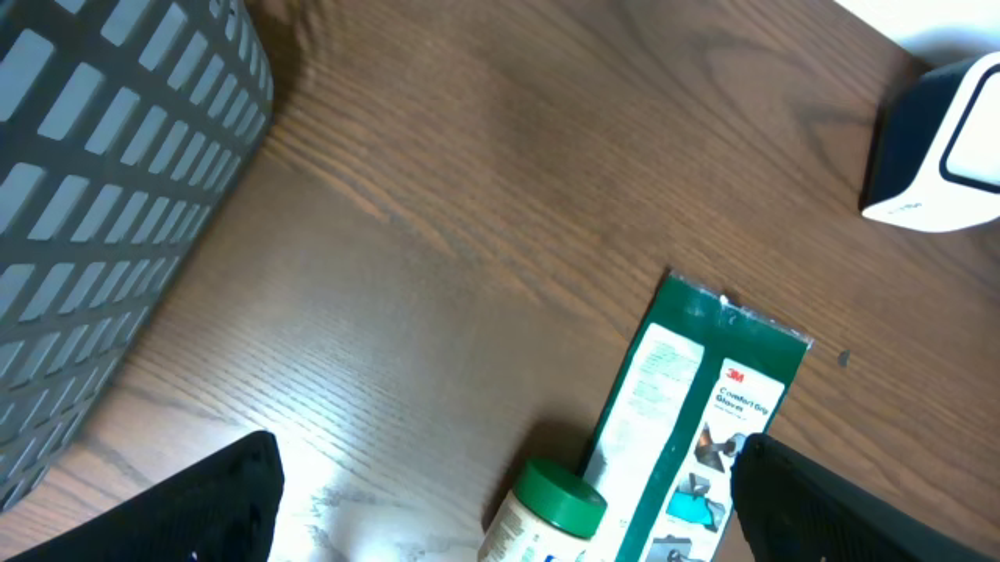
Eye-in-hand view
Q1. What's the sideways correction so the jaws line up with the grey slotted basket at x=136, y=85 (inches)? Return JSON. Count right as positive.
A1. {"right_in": -5.4}

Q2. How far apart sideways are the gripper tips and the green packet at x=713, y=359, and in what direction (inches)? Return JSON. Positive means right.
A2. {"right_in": 6.7}

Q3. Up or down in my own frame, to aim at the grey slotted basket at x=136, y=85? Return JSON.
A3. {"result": "up"}

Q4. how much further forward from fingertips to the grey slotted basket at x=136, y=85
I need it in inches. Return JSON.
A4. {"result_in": 5.1}

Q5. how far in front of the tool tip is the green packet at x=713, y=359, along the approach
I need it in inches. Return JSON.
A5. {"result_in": 10.6}

